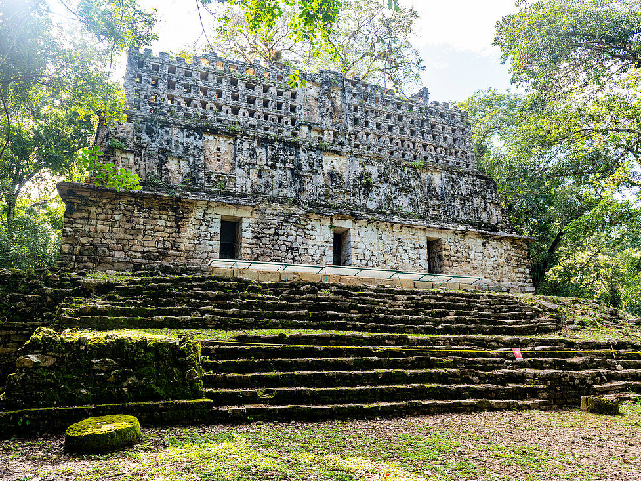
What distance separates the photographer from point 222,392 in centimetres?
478

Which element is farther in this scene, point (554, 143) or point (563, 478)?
point (554, 143)

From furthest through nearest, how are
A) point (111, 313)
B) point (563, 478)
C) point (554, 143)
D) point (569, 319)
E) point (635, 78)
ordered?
point (554, 143), point (635, 78), point (569, 319), point (111, 313), point (563, 478)

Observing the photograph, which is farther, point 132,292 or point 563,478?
point 132,292

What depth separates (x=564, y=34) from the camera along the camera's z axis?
42.2 feet

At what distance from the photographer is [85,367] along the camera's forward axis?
422cm

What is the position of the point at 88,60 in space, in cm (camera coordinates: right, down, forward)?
(-574, -445, 973)

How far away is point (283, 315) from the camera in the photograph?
819 cm

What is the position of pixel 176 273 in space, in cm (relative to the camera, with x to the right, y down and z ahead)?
(-353, 80, 971)

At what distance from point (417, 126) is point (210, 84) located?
29.1 ft

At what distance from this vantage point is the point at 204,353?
18.0ft

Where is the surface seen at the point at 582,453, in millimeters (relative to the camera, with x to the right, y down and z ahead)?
(2635, 2144, 4091)

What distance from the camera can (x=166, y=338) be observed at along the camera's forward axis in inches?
187

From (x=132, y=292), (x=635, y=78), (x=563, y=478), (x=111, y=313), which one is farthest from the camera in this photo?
(x=635, y=78)

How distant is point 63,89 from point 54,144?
855 centimetres

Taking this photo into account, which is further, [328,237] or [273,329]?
[328,237]

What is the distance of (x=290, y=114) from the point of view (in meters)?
15.2

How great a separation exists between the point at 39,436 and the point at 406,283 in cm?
1060

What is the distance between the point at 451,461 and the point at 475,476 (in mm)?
326

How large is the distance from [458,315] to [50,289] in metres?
8.82

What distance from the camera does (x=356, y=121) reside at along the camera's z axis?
16.5 m

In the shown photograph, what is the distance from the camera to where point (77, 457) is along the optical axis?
129 inches

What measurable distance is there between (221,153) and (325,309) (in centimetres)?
721
